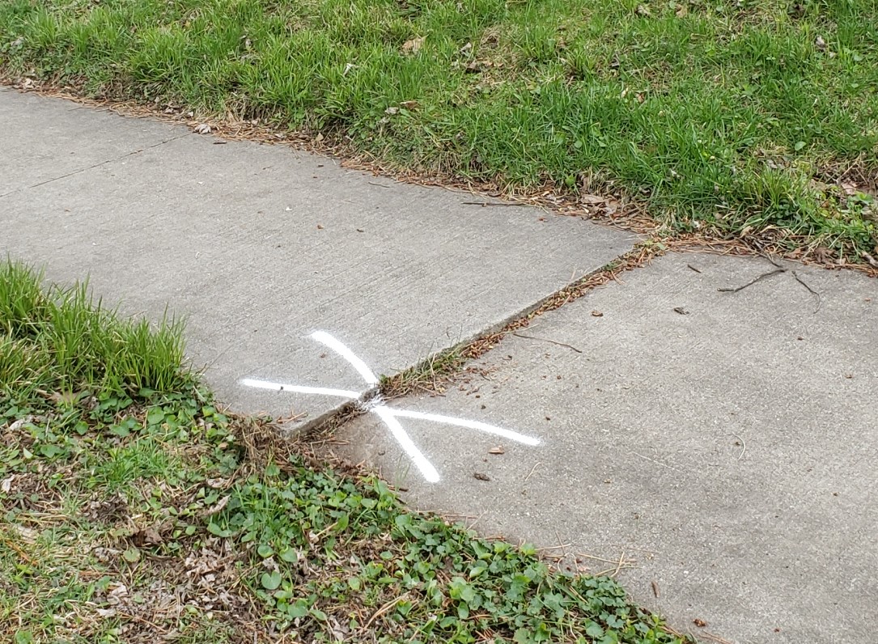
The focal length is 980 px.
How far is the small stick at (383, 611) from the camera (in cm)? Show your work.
Opposite edges: (361, 630), (409, 592)
Real size ≈ 15.5 cm
Size in pixels = √((409 - 361)² + (630 - 592)²) = 61 px
Distance from the camera = focal length · real size / size in pixels = 980 · 15.5 / 61 = 249.0 cm
